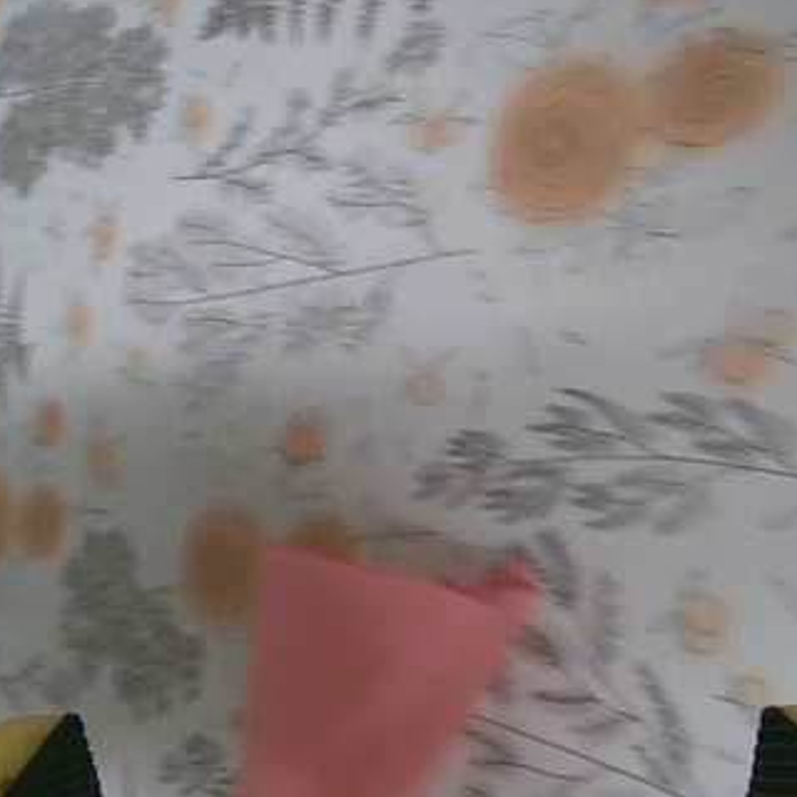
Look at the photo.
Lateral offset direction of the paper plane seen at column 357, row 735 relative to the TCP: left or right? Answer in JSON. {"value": "left"}
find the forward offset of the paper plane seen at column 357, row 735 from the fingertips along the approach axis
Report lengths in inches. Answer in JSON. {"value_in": 5.2}
